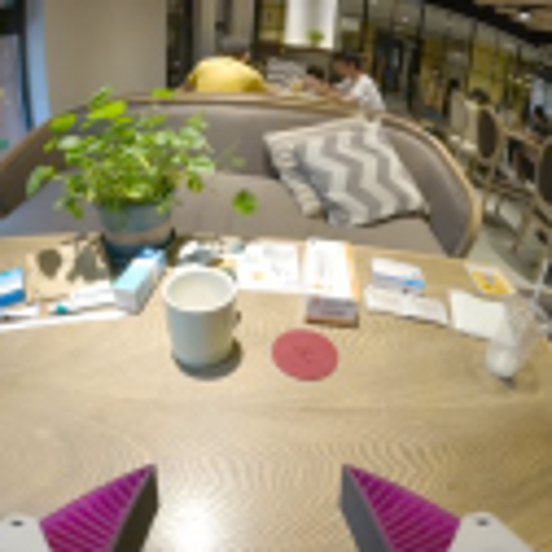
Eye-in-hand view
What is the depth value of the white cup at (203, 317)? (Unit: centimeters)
40.9 centimetres.
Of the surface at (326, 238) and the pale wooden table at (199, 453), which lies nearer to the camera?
The pale wooden table at (199, 453).
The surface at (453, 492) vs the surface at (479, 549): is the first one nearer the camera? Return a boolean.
False
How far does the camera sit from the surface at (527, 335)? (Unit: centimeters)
44.6 centimetres.
